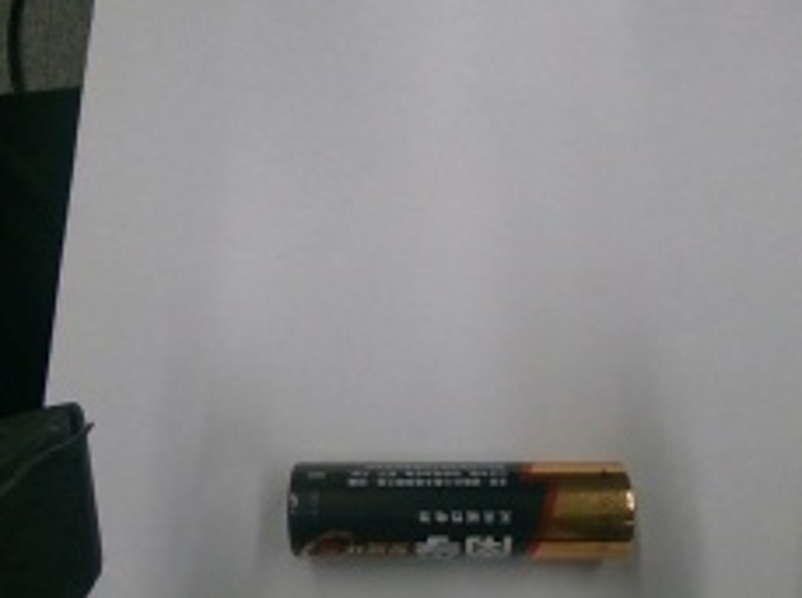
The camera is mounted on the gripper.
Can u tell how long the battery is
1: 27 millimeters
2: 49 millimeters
2

